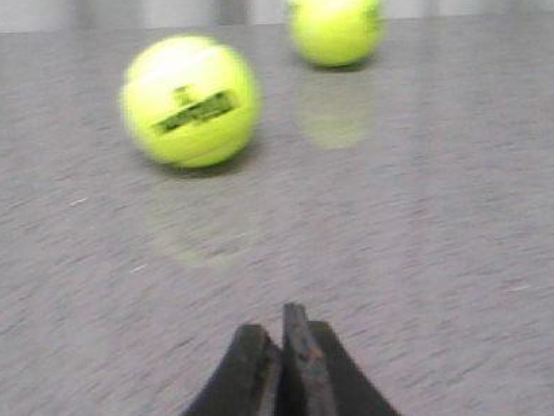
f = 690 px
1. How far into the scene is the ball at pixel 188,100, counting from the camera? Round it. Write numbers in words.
thirty-four centimetres
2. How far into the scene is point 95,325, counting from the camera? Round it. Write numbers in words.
twenty-six centimetres
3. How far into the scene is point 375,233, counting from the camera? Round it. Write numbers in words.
thirty-one centimetres
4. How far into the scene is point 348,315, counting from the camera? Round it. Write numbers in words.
twenty-six centimetres
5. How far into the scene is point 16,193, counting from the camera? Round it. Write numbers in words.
thirty-six centimetres
